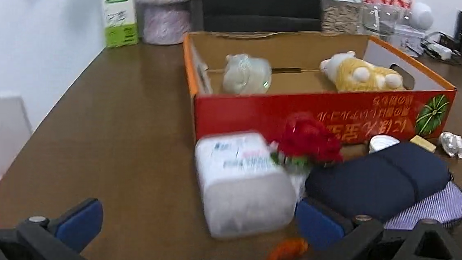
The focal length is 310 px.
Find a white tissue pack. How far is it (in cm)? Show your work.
Location: (239, 182)
Edge pixels: (200, 191), (289, 176)
Size in pixels = sqrt((289 - 200)**2 + (191 - 176)**2) = 90 px
Real size ~ 6.6 cm
Depth = focal length * real size / size in pixels = 310 * 6.6 / 90 = 22.7 cm
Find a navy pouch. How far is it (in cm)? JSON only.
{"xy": [378, 180], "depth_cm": 19.6}
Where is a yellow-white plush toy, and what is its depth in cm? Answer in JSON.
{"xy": [360, 73], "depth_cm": 35.7}
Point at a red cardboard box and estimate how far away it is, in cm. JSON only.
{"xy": [320, 111], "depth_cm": 27.2}
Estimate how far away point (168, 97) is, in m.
0.424
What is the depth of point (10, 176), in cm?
28.2
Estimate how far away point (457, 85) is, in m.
0.460
